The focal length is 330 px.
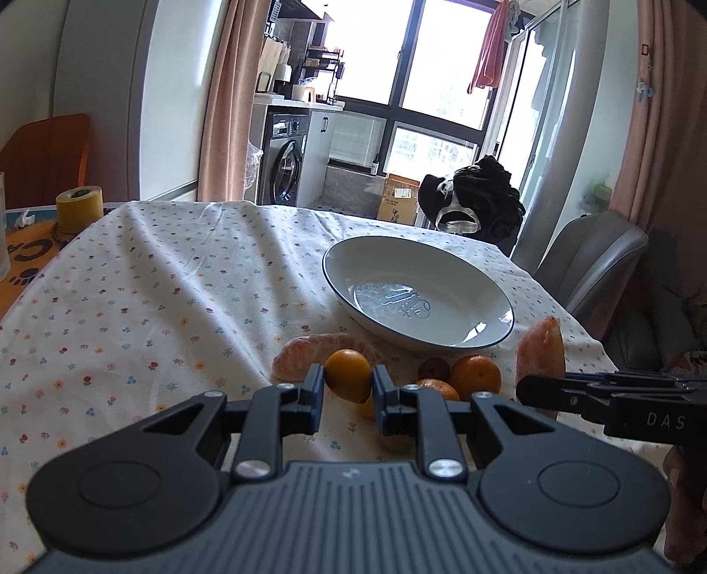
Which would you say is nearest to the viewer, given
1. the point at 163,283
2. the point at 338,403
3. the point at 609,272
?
the point at 338,403

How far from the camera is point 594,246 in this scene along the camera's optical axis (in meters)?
0.966

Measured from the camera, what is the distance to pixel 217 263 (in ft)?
1.150

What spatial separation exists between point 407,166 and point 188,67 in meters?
2.272

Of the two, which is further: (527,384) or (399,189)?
(399,189)

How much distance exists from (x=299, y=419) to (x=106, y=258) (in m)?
0.350

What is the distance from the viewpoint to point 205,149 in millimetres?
1047

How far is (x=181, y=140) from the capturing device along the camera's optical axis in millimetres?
918

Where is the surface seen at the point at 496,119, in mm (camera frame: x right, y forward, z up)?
(1186, 2190, 1415)

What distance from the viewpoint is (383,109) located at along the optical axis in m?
2.508

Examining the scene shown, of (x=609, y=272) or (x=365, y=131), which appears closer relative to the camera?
(x=609, y=272)

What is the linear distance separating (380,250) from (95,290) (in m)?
0.328

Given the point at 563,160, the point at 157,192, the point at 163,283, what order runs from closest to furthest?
1. the point at 163,283
2. the point at 157,192
3. the point at 563,160

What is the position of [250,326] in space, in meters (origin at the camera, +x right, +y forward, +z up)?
(-0.086, 0.277, -0.028)

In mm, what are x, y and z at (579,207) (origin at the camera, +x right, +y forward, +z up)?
(982, 1124, 373)

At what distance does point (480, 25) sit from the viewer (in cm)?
186.9

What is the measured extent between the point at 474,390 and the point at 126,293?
325 millimetres

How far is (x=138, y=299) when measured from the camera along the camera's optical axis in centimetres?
26.7

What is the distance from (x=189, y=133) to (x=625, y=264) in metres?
1.497

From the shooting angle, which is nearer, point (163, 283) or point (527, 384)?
point (527, 384)

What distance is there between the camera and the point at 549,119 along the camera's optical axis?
1212 millimetres

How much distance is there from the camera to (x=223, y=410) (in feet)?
0.283

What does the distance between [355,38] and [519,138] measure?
1707 mm
